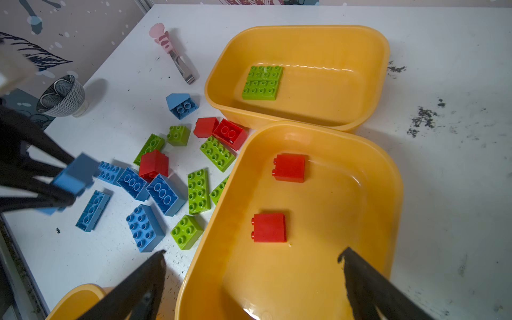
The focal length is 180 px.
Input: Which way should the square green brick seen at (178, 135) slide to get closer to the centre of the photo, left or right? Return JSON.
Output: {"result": "right"}
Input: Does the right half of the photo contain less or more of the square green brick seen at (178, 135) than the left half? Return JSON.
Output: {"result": "less"}
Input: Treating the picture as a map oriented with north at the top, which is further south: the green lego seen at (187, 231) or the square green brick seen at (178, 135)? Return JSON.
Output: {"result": "the green lego"}
